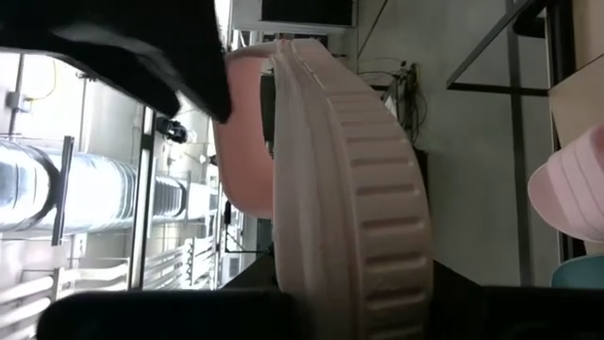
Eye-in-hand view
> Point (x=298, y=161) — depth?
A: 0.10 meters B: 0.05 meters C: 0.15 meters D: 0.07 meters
D
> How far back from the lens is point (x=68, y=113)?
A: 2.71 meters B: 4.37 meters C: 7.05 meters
A
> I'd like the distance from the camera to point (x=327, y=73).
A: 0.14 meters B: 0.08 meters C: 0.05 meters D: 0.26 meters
B
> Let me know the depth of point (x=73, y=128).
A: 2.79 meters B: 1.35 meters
A
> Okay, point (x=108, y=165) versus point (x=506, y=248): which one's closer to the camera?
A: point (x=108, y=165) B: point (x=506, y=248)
B
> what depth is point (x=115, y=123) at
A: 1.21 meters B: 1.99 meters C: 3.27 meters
C
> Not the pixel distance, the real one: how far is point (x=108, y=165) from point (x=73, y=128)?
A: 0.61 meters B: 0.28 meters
A
